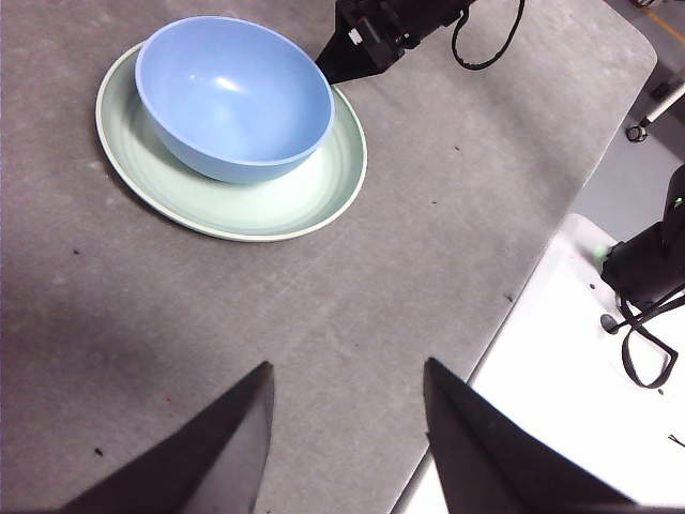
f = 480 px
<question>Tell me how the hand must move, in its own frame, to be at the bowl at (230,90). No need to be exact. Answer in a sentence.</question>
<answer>The gripper should go 10 cm left, 6 cm up and 32 cm forward.</answer>
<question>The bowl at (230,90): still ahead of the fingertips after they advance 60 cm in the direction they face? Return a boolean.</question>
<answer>False</answer>
